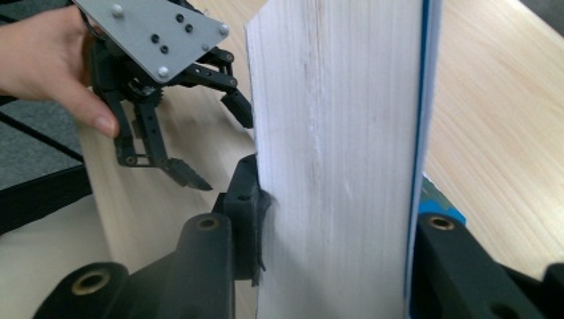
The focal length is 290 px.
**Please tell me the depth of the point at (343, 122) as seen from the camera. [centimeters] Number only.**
7

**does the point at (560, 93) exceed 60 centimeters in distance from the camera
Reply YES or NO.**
NO

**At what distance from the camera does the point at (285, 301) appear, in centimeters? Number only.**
9

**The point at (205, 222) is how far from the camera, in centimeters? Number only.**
7

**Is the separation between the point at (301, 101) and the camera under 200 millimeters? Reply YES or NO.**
YES

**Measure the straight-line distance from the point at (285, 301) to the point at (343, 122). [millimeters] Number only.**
55

